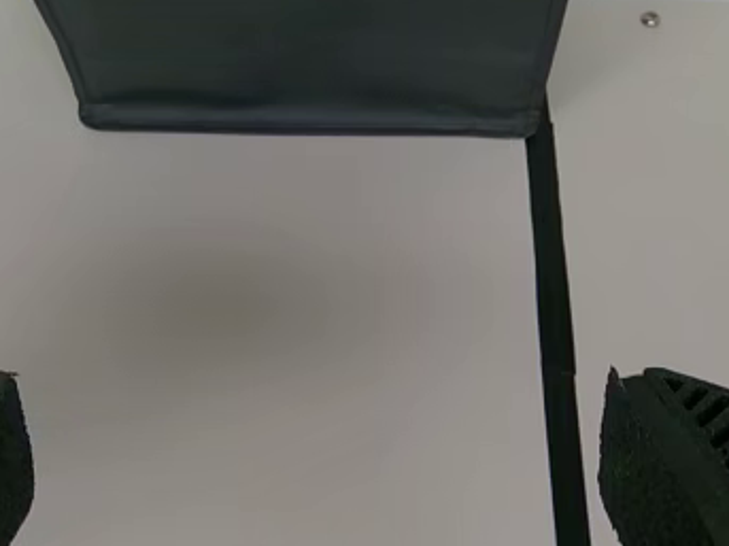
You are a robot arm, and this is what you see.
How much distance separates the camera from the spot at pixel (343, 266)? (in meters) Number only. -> 0.498
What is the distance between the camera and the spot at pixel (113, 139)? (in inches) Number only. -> 21.4
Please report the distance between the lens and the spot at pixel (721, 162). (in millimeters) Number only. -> 535
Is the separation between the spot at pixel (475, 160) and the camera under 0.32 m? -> no
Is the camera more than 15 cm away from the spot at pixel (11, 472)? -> no
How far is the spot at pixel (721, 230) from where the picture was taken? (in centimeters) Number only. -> 51.0
